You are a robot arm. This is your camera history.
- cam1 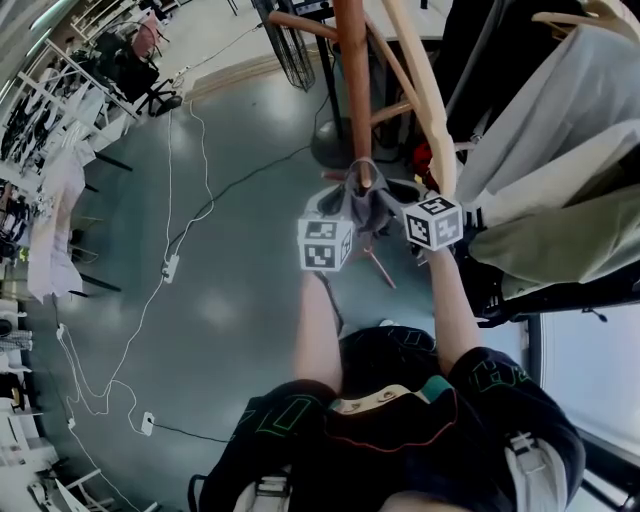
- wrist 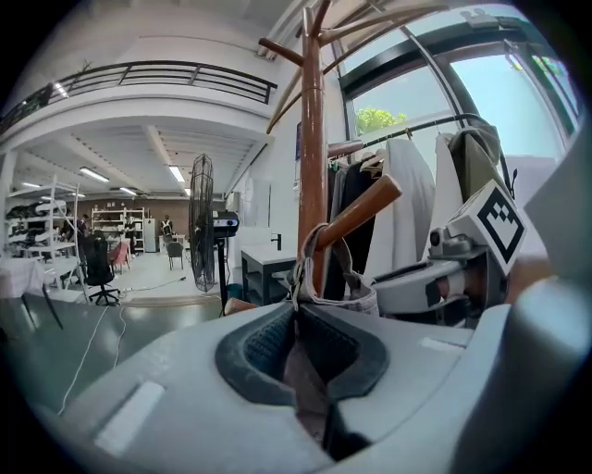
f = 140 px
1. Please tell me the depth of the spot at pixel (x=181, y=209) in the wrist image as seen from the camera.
388.7 centimetres from the camera.
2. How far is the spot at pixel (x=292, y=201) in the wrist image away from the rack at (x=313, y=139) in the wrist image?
Best guess: 127.6 centimetres.
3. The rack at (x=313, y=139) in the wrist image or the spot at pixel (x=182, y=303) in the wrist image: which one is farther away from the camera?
The spot at pixel (x=182, y=303) in the wrist image, it's more distant.
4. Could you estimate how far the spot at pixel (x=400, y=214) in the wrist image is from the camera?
It's 38.4 centimetres away.
